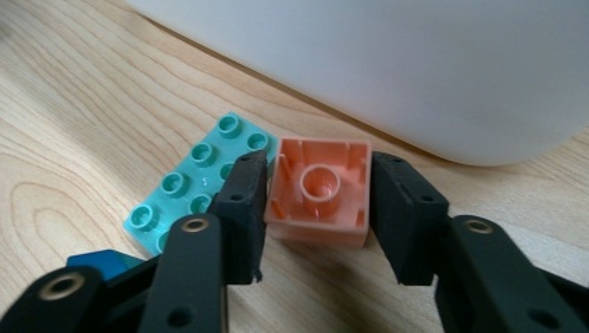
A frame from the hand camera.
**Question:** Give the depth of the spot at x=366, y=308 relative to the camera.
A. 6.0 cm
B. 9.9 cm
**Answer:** B

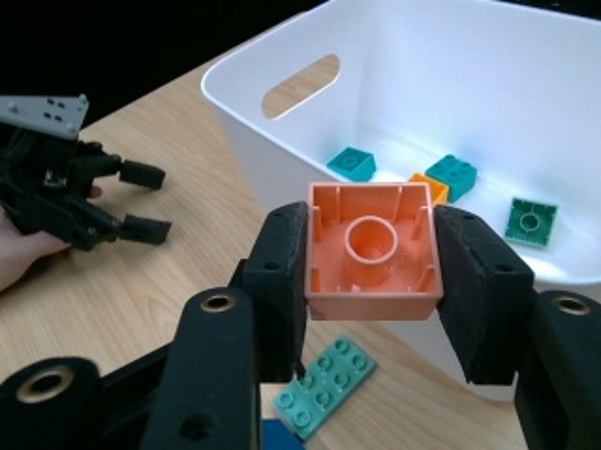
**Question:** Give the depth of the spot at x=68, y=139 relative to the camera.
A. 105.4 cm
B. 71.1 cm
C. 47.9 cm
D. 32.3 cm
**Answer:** D

